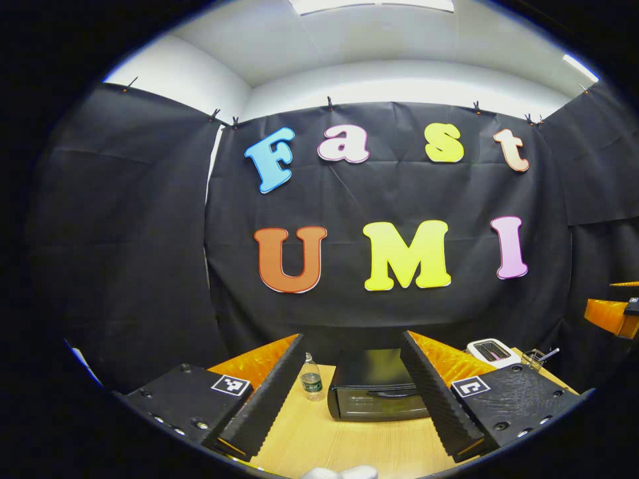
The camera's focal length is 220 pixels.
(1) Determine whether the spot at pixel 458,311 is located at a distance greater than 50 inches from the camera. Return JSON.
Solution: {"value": false}
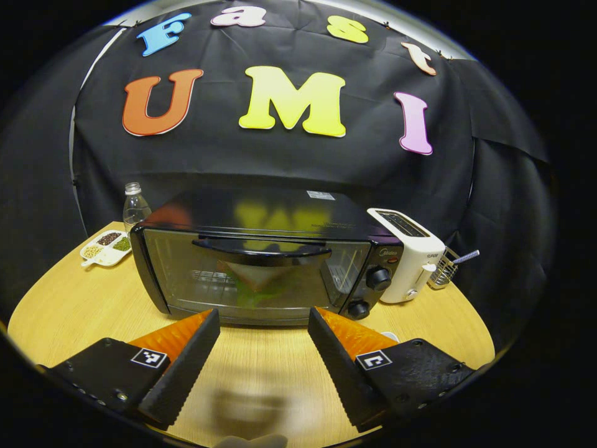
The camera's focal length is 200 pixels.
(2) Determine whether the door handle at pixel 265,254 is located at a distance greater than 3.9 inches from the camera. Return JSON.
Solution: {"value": true}
